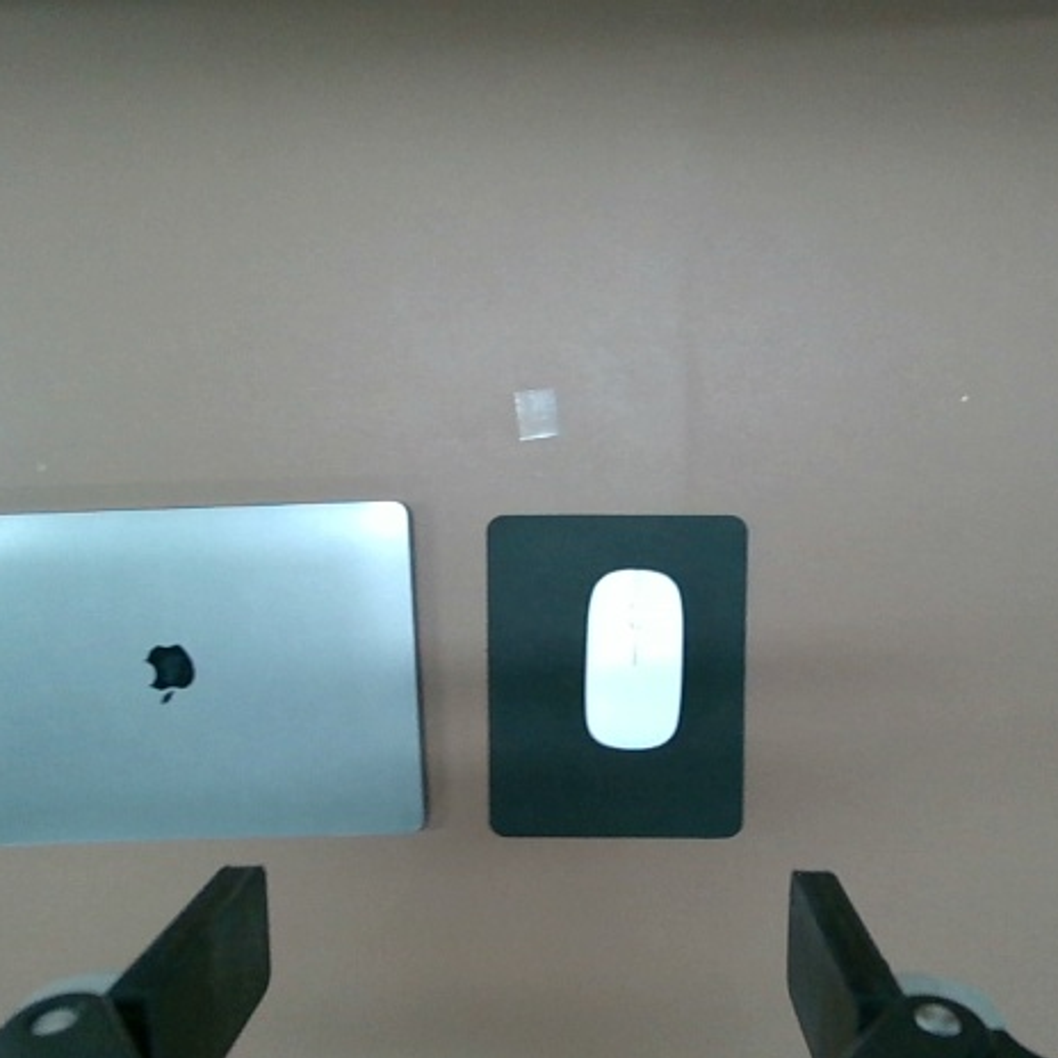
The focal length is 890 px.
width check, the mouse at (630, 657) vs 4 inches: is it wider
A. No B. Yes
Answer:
A
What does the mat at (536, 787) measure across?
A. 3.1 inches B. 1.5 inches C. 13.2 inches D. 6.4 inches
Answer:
D
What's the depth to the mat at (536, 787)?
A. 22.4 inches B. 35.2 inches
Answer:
A
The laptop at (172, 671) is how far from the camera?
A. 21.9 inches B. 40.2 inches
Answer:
A
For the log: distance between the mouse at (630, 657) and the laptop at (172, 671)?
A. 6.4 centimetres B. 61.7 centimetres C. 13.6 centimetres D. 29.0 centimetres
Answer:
D
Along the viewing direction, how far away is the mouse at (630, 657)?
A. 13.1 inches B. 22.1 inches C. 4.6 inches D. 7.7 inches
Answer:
B
